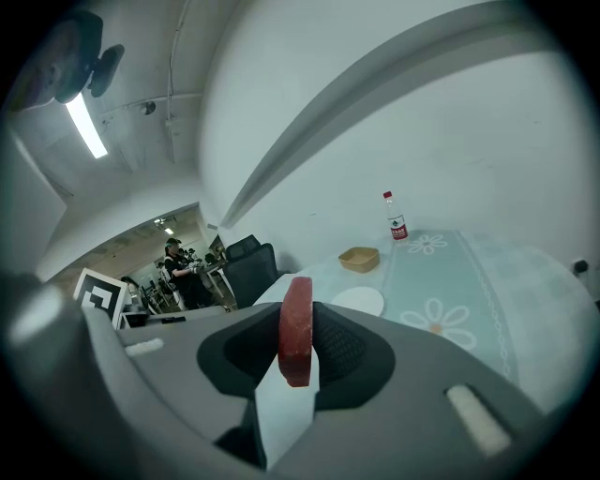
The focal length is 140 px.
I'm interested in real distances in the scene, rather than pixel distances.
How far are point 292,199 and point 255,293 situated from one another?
0.88 metres

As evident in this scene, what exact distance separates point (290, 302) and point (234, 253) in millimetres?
1356

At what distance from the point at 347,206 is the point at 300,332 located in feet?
2.62

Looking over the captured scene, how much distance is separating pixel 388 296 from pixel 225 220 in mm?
2607

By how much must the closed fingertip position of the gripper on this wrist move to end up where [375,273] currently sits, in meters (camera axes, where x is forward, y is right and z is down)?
(0.340, 0.268, 0.072)

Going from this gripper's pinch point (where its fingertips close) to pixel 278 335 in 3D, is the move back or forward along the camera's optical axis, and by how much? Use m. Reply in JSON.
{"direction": "back", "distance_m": 0.019}

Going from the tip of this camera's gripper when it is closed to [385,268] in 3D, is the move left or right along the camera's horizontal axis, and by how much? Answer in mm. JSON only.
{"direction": "right", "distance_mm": 305}

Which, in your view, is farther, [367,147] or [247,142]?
[247,142]

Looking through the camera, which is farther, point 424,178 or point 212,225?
point 212,225

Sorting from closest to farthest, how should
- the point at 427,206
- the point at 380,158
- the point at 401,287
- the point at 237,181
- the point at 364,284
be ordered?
the point at 401,287
the point at 364,284
the point at 427,206
the point at 380,158
the point at 237,181

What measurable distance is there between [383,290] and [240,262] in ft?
3.99

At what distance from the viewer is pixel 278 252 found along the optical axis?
1621 millimetres

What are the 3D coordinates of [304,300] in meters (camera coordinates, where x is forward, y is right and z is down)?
(0.102, 0.003, 0.048)

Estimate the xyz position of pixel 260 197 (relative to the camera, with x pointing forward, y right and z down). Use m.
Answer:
(1.420, -0.414, -0.414)

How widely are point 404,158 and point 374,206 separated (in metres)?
0.27

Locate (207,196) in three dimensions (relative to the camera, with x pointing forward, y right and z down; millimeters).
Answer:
(2499, -1850, -815)

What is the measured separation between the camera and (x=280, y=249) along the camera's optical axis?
1554 millimetres

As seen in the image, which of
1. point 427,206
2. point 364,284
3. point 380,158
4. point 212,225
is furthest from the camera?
point 212,225

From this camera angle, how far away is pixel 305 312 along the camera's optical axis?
9.5cm

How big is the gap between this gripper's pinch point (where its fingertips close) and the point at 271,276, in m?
1.18

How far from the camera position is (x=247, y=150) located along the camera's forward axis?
0.98 m

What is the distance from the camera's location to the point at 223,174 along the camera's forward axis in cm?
149.3

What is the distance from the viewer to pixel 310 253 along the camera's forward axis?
3.977ft

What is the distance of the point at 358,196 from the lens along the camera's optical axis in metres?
0.72

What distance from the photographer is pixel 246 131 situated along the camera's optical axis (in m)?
0.90

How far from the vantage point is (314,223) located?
1.04m
